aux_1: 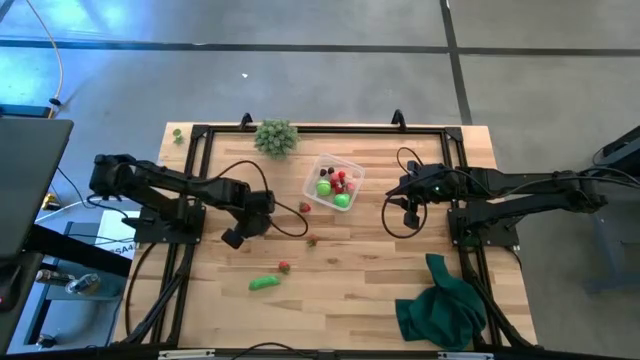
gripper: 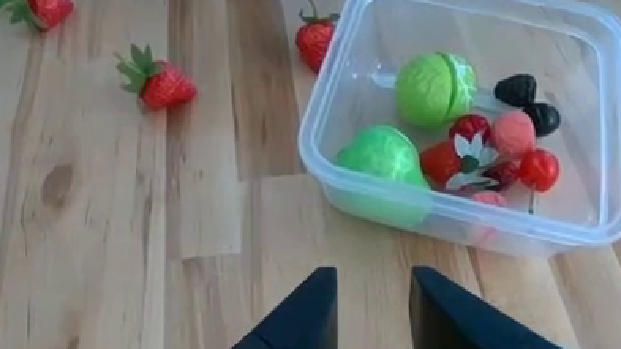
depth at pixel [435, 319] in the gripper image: 8 centimeters
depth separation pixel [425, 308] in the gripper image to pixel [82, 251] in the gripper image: 20 centimeters
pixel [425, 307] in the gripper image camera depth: 9 centimeters
